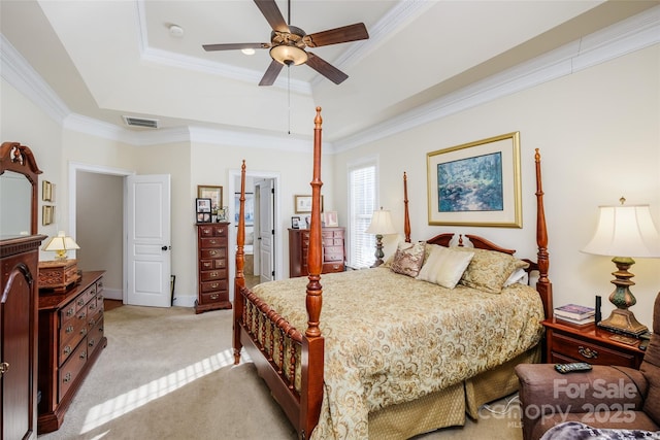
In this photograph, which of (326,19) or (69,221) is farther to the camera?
(69,221)

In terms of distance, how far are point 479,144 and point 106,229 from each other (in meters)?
5.88

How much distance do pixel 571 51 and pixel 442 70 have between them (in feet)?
3.27

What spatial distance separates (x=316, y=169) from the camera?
1.64m

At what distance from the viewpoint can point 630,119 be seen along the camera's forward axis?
2160 mm

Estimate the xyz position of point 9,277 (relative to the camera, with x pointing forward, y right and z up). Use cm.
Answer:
(131, -140, -25)

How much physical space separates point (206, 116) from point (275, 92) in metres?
1.07

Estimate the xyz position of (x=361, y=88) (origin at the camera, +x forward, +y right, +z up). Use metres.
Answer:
(3.79, 0.40, 1.67)

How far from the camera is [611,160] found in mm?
2258

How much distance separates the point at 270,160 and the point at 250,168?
16.0 inches

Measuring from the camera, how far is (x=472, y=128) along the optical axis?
325 cm

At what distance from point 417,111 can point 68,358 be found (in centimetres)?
425

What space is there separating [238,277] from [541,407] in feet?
8.45

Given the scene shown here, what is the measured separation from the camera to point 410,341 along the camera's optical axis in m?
1.81

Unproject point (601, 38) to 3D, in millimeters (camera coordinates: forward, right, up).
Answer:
(2246, 2035, 1359)

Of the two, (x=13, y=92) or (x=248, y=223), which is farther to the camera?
(x=248, y=223)

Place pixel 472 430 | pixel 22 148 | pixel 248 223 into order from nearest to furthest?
pixel 472 430 < pixel 22 148 < pixel 248 223

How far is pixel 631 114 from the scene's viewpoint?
2154 millimetres

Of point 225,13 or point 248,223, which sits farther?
point 248,223

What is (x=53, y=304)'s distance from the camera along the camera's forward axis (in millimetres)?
2137

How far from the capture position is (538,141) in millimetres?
2699

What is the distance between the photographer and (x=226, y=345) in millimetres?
3361

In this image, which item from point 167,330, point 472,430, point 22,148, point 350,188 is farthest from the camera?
point 350,188
